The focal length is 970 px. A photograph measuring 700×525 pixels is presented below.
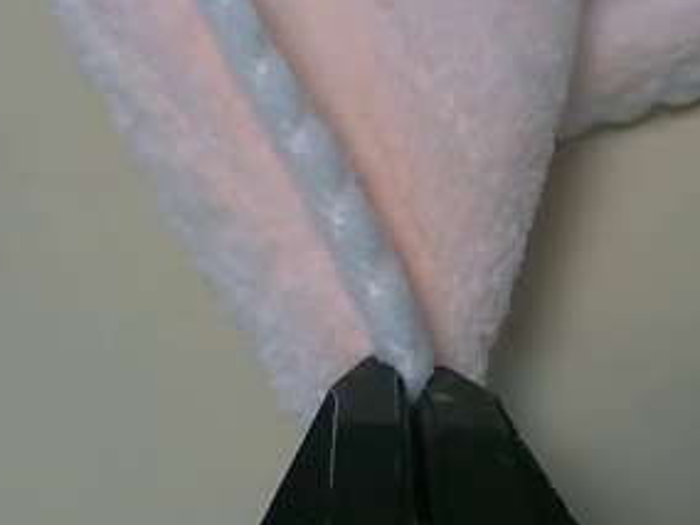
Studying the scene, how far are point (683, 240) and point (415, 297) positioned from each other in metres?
0.047

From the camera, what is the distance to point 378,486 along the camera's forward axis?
9.7cm

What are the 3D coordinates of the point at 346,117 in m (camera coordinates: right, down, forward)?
(-0.001, -0.020, 0.139)

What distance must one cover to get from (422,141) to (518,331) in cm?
3.3

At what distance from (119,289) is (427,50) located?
5.8cm

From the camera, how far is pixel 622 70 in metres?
0.143

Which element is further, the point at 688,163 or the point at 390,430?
the point at 688,163

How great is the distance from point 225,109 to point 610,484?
3.08 inches

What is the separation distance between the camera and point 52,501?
0.462 ft

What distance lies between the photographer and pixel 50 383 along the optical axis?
14.5 centimetres

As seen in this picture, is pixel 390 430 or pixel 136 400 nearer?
pixel 390 430

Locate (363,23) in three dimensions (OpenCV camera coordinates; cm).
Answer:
(0.2, -3.4, 14.1)

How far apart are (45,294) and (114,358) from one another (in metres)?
0.015

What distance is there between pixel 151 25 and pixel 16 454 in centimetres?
6.7

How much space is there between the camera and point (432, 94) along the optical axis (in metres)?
0.138

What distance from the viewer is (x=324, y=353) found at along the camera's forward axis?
0.134 meters

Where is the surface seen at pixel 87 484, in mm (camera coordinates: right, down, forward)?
(-39, 33, 142)

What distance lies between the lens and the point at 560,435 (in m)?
0.145

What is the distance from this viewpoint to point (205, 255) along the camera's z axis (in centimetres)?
14.3

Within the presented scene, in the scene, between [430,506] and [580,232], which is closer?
[430,506]

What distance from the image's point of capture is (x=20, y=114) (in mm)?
154
